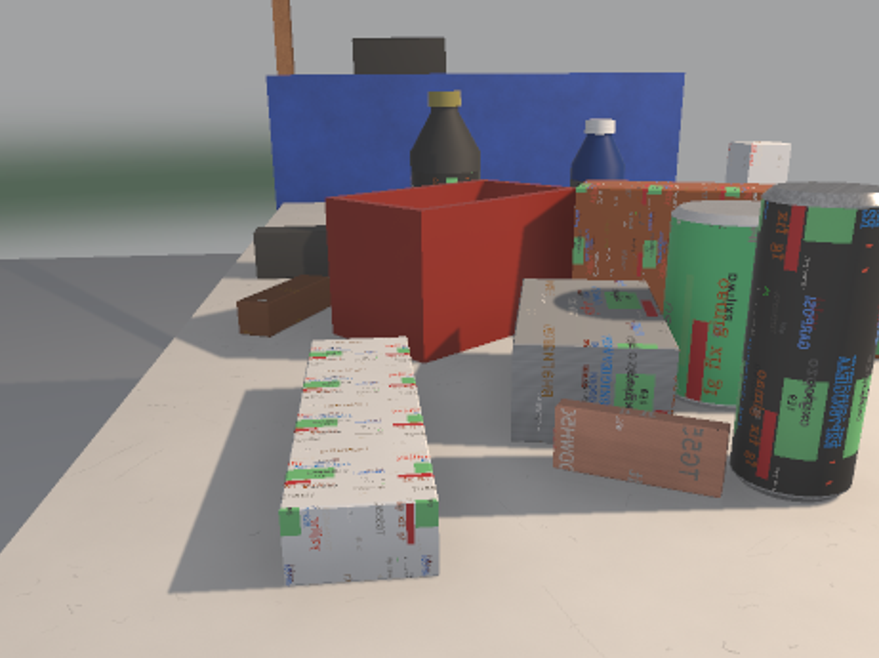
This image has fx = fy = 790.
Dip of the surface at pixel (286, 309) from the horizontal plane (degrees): 90
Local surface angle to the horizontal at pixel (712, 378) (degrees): 90
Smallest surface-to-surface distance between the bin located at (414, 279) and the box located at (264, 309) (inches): 1.6
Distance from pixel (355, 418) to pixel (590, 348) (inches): 4.8
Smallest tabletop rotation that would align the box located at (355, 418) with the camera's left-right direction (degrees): 85
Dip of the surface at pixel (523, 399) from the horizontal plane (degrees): 90
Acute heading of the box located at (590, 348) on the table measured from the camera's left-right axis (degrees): 82
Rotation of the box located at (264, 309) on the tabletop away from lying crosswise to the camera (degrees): 69
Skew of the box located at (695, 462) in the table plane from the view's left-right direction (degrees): 25
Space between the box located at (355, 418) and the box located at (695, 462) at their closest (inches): 2.5
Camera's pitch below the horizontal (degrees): 16
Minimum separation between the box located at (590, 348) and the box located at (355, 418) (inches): 1.9
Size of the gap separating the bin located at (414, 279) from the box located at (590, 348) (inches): 1.3
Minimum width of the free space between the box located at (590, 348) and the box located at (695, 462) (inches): 0.7
